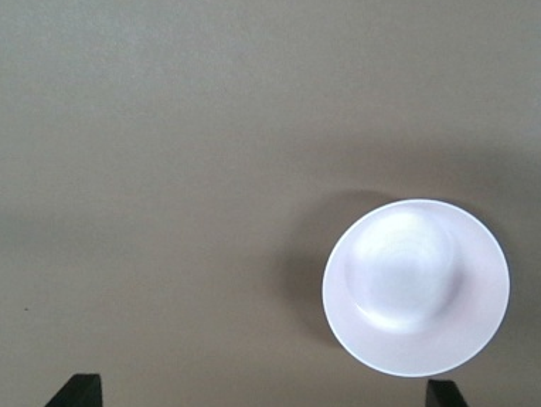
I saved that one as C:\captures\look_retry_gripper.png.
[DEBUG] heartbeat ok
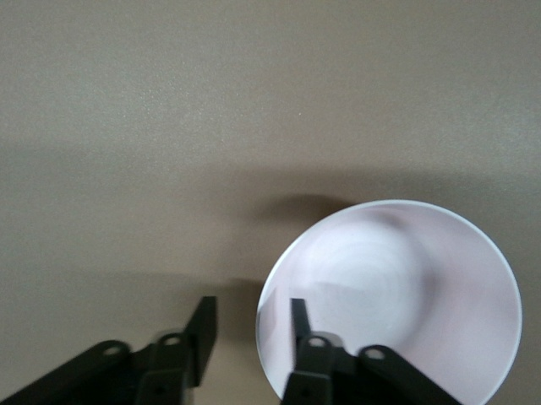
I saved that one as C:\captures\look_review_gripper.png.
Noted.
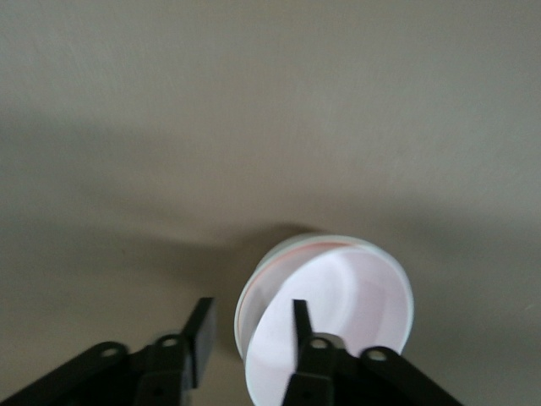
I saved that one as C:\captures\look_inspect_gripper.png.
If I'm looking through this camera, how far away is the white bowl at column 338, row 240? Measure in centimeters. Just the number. 20.0
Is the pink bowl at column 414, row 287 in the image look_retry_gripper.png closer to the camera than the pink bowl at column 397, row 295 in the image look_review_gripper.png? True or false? false
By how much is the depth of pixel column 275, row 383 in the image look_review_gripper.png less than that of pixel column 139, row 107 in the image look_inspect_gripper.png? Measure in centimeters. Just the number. 6.7
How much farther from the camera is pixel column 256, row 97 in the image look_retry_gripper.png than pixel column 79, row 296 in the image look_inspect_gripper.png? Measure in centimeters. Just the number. 13.7
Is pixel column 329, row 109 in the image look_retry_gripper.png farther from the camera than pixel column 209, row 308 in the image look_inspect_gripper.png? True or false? true
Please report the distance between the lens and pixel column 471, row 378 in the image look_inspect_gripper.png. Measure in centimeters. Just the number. 28.6
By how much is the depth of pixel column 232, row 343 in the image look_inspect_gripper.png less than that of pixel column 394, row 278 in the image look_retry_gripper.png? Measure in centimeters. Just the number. 13.7
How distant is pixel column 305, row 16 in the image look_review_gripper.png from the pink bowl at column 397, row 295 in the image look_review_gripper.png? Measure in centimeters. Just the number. 16.2
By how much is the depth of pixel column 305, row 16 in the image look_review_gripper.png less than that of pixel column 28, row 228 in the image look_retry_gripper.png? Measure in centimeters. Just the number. 23.5
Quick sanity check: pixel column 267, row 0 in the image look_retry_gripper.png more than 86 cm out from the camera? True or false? false
